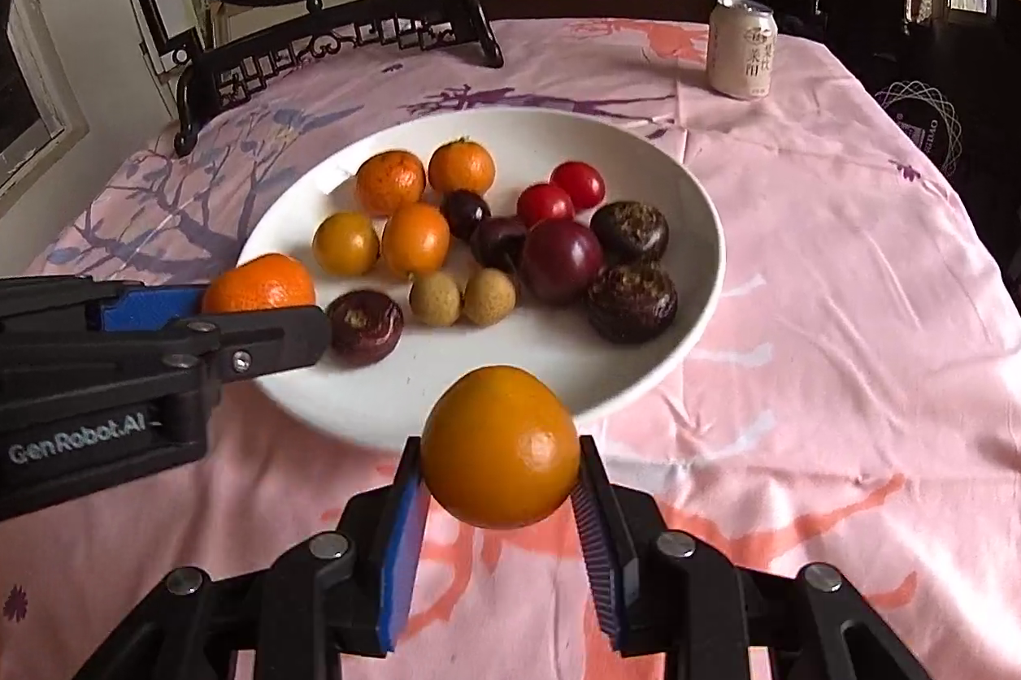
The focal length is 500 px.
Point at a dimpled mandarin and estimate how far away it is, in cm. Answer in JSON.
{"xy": [499, 441], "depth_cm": 10.1}
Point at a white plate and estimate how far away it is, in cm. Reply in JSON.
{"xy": [377, 404], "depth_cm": 21.4}
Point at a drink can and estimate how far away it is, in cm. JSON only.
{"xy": [743, 27], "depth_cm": 34.5}
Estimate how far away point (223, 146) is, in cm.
45.4
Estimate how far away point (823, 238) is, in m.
0.26
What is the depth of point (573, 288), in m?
0.23
